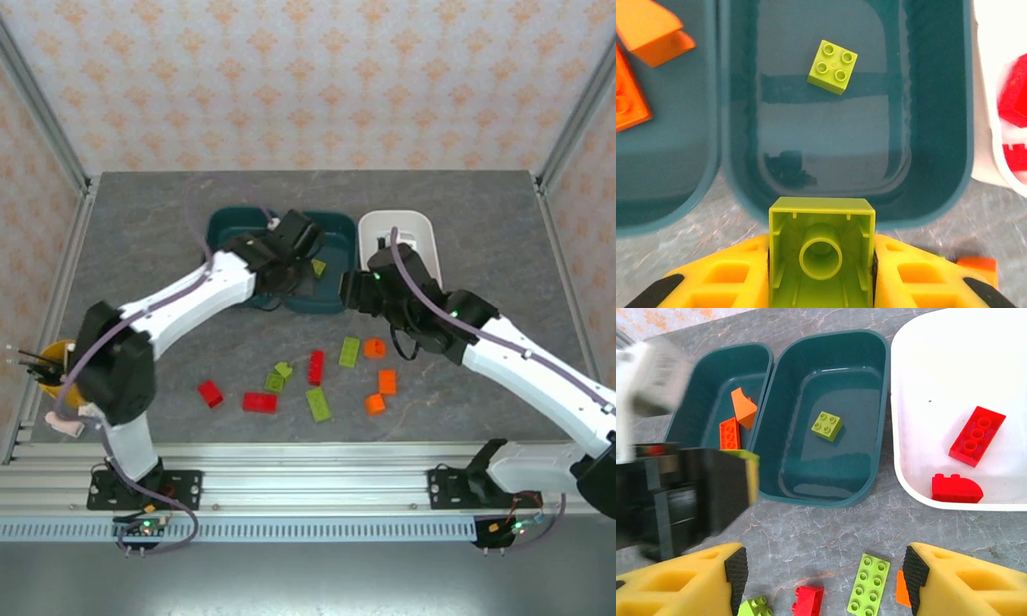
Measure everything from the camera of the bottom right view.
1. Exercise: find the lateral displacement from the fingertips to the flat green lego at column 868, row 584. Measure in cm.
It's 4.8 cm right.
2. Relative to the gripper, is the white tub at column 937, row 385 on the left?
nope
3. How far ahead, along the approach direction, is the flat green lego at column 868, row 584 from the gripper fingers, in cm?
Estimated 11.8 cm.
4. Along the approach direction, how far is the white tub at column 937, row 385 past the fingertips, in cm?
Roughly 28.2 cm.
